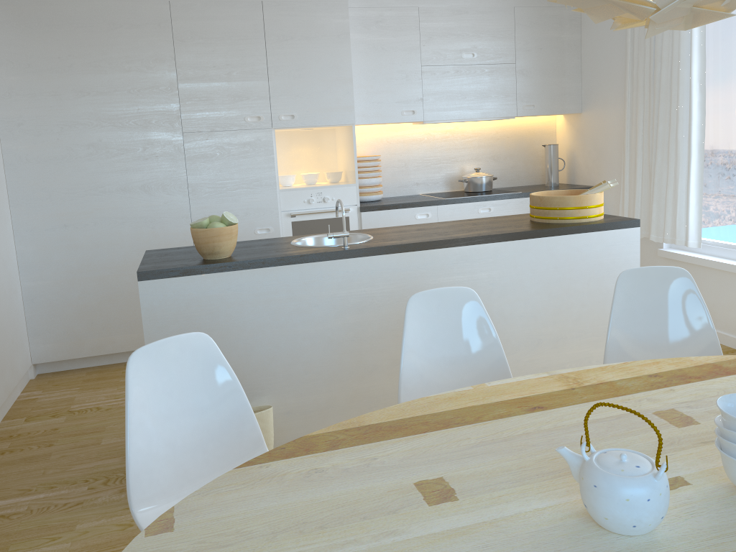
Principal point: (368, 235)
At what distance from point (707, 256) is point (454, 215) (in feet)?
5.70

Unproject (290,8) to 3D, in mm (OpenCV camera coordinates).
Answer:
(-534, -1558, 4355)

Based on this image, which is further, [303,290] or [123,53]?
[123,53]

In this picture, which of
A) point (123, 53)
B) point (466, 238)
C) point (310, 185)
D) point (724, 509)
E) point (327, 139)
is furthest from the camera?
point (327, 139)

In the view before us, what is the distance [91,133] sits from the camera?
411 cm

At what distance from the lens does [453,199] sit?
4.85 metres

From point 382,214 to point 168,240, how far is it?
1524 millimetres

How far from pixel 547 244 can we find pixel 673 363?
127cm

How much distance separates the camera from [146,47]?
4.14 metres

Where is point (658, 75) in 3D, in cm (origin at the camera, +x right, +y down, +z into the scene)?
(195, -108, 428)

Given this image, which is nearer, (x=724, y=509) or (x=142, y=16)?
(x=724, y=509)

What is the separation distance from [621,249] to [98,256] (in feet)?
10.6

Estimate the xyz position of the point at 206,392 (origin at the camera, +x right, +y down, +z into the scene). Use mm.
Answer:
(-469, 454, 1848)

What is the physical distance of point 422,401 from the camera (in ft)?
5.52

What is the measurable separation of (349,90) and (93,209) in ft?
6.29

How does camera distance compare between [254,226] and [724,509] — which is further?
[254,226]

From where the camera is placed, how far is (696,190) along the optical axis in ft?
13.4

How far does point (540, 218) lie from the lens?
10.8ft

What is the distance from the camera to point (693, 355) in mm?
2289

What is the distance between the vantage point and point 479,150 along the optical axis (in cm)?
550

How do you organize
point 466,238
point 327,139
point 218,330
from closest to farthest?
1. point 218,330
2. point 466,238
3. point 327,139

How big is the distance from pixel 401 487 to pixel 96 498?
195 cm

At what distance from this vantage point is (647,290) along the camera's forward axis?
2.34 m
